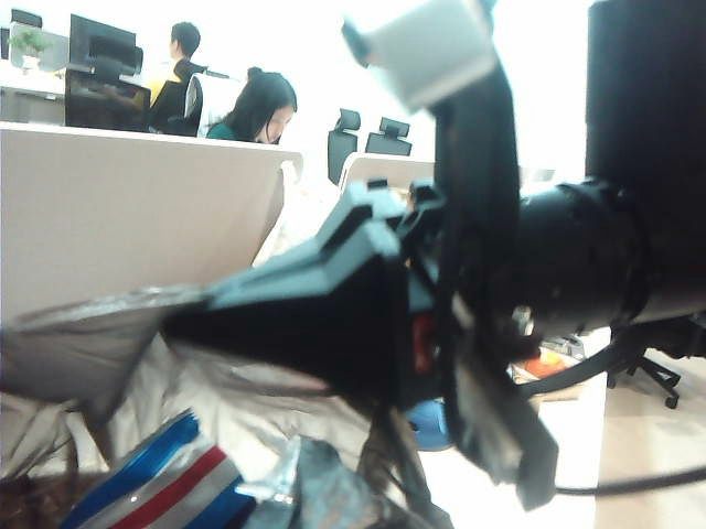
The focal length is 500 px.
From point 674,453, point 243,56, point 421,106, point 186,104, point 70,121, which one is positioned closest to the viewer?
point 421,106

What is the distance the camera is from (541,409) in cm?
99.6

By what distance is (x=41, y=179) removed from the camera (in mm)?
554

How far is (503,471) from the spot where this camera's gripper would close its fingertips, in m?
0.04

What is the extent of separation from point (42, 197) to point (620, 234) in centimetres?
59.7

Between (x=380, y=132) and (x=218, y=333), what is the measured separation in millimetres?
5143

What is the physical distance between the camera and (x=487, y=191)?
14.0 centimetres

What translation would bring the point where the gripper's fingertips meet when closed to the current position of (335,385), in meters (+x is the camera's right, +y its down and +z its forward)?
(0.000, 0.003, 0.075)

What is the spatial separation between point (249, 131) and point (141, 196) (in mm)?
1421

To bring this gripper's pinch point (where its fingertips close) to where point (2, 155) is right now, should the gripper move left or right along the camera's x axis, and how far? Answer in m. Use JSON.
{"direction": "left", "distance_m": 0.356}

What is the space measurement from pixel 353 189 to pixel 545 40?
4.26 meters

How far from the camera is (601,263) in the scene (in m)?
0.16

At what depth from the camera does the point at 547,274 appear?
0.524 ft

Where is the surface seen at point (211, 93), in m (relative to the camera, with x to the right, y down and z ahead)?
(-0.619, -0.708, 2.059)

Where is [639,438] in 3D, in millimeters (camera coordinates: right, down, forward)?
(1442, 899, 2623)

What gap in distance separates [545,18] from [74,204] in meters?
4.09

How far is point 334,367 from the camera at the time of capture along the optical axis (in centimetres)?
16.7

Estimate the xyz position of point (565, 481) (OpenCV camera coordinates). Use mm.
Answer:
(318, 339, 791)

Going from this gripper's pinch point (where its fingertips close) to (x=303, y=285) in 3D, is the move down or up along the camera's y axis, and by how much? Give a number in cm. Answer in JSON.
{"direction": "up", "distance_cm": 3.1}

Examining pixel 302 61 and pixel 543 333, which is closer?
pixel 543 333

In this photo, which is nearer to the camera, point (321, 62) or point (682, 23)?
point (682, 23)

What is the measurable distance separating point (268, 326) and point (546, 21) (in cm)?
435.7

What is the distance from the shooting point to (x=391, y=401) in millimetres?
165

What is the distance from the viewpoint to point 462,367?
138 mm

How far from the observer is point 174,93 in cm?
325.8

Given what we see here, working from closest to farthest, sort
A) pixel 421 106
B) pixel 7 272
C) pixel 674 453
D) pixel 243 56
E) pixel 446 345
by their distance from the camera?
pixel 421 106
pixel 446 345
pixel 7 272
pixel 674 453
pixel 243 56

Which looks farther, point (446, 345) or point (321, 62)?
point (321, 62)
